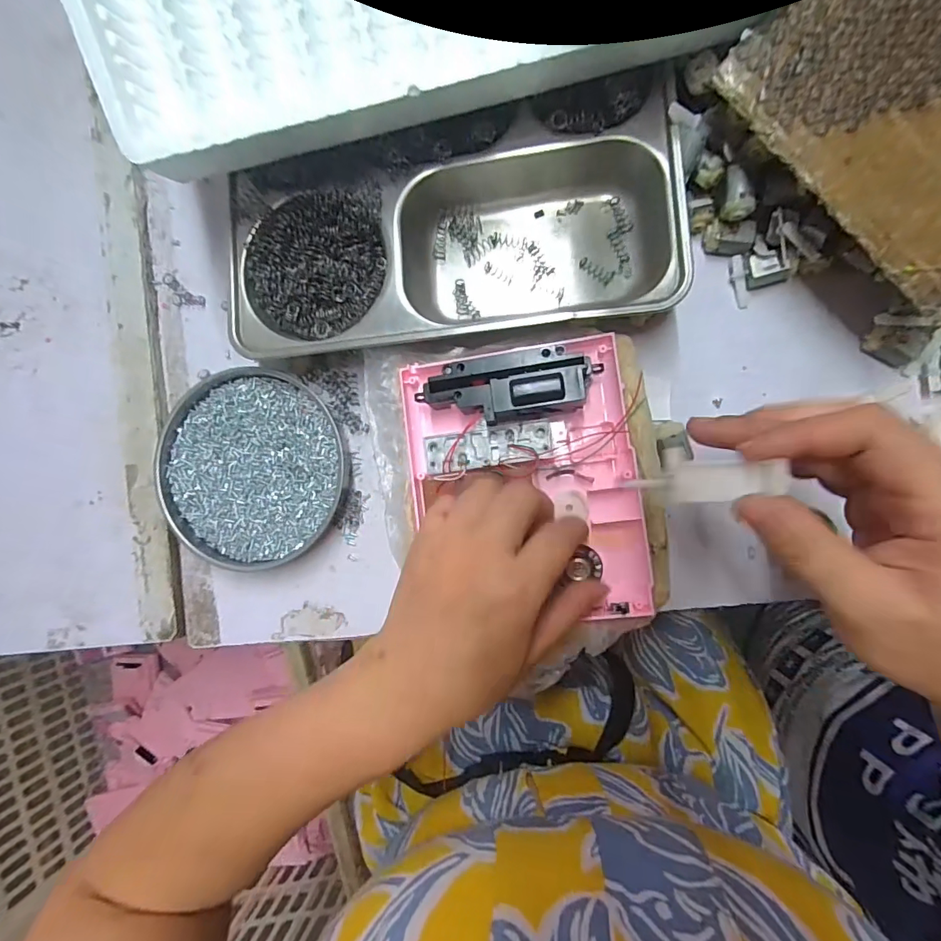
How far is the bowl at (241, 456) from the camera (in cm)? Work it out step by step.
Edge pixels: (253, 367), (253, 570)
Real size ~ 14.5 cm
Apparent size = 570 - 367 = 203 px
Focal length ~ 460 px
Distance = focal length * real size / apparent size = 460 * 14.5 / 203 = 32.9 cm
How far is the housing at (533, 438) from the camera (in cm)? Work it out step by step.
Edge pixels: (591, 335), (591, 621)
Real size ~ 17.1 cm
Apparent size = 621 - 335 = 286 px
Distance = focal length * real size / apparent size = 460 * 17.1 / 286 = 27.5 cm
